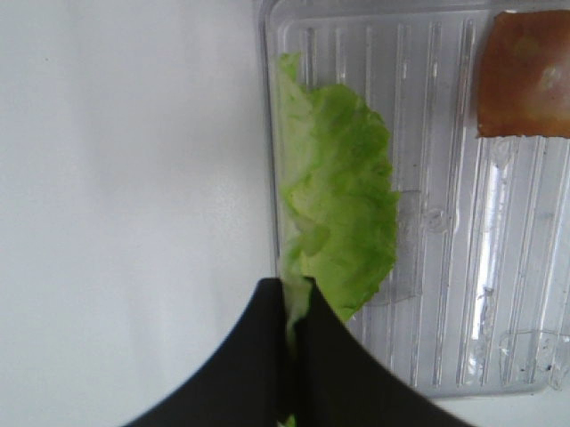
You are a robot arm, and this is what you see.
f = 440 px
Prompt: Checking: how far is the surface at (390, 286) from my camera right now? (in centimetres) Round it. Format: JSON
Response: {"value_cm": 19}

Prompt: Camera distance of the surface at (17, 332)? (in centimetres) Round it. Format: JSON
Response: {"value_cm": 19}

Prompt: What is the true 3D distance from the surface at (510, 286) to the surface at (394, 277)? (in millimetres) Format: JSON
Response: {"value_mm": 51}

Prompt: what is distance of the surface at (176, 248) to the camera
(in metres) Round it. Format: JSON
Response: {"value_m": 0.18}

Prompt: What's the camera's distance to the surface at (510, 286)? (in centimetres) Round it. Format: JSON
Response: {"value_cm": 19}

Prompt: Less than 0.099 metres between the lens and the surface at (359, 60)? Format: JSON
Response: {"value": false}

